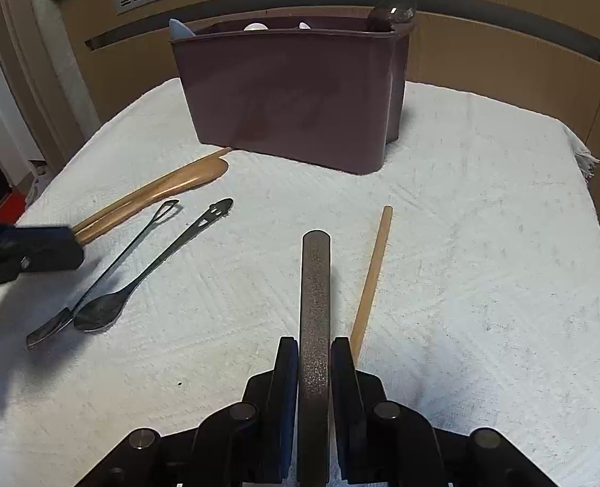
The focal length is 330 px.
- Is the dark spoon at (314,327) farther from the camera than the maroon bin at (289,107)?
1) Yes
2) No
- 2)
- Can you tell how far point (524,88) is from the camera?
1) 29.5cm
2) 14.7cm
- 1)
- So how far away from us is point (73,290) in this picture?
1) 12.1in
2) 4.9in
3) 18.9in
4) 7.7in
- 4)
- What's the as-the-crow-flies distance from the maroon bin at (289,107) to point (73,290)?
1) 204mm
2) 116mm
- 1)
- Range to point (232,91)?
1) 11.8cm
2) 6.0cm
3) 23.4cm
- 3)
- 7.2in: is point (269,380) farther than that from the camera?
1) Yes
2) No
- 2)
